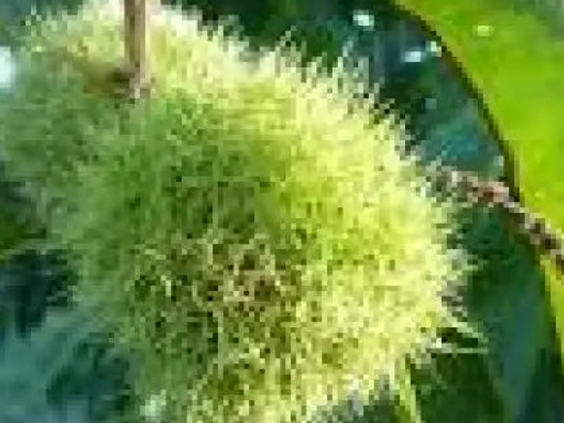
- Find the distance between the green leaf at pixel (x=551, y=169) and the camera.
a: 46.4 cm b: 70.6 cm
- a
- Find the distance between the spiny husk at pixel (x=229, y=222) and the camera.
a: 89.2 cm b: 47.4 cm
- b
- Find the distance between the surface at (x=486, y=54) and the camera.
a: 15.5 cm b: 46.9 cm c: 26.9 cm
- b
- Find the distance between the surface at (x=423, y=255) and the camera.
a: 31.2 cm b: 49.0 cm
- b
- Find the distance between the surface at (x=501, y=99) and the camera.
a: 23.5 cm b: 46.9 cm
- b
